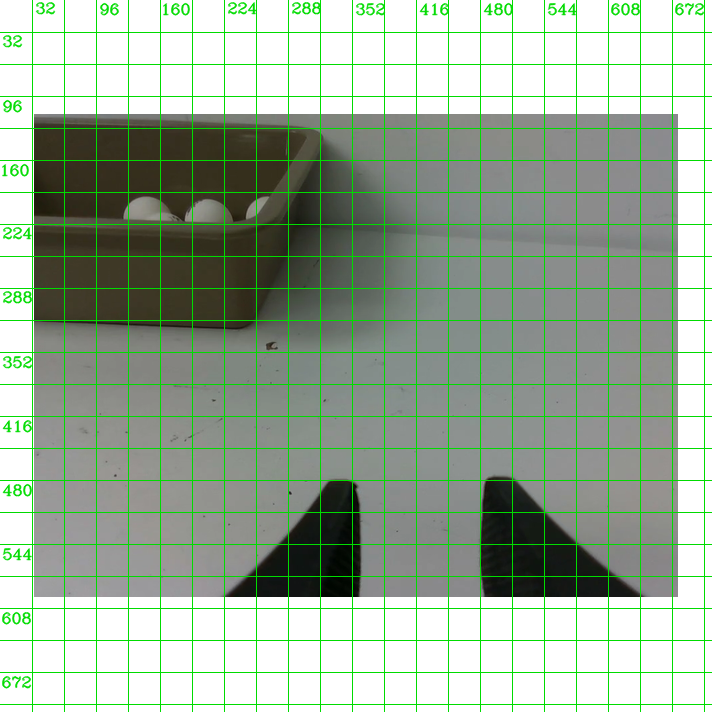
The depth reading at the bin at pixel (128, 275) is 0.41 meters.
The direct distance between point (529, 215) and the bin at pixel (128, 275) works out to 0.35 meters.
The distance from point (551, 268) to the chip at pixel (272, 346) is 0.25 meters.
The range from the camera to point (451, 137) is 0.53 meters.
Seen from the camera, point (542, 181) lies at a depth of 0.53 meters.
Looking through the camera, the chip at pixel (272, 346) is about 0.43 meters away.
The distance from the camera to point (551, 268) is 0.51 meters.
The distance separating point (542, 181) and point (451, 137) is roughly 0.09 meters.
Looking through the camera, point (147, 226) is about 0.38 meters away.
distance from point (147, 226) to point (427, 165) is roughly 0.27 meters
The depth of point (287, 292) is 0.49 meters.
